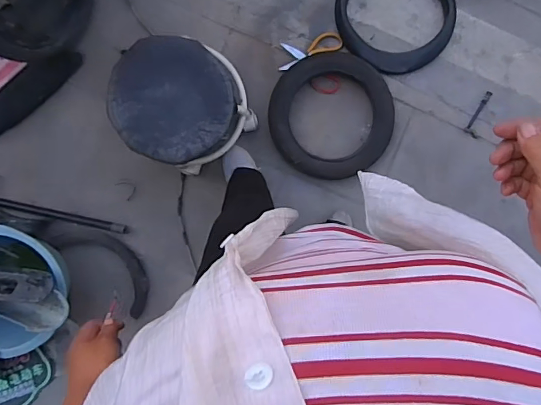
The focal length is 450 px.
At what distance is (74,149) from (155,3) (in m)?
0.487

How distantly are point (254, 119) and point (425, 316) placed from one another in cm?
116.2

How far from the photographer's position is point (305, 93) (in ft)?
4.426

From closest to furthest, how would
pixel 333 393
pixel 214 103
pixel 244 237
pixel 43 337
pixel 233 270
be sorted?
pixel 333 393 → pixel 233 270 → pixel 244 237 → pixel 214 103 → pixel 43 337

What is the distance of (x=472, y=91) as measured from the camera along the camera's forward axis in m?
1.314

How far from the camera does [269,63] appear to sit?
53.74 inches

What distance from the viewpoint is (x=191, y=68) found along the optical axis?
1150 mm

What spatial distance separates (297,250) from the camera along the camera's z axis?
394mm

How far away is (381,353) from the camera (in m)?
0.210

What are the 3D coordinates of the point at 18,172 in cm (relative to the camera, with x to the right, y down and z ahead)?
(-72.0, -8.8, 141.3)

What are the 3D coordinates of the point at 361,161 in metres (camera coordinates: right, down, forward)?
(0.282, -0.125, 1.326)

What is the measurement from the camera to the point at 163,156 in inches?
46.02

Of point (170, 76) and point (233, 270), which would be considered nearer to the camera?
point (233, 270)

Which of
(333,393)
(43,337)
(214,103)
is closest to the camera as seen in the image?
(333,393)

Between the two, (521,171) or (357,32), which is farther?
(357,32)

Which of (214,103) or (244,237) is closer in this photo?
(244,237)

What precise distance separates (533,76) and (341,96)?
2.055 feet

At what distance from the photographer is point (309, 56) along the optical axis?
129.0 centimetres

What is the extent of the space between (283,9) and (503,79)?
2.334ft

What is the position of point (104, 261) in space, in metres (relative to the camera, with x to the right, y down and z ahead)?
(-0.497, 0.181, 1.454)

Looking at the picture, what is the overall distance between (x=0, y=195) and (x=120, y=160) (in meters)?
0.347

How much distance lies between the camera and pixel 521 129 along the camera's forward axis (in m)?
0.352

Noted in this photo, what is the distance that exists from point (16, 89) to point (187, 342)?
1390 millimetres
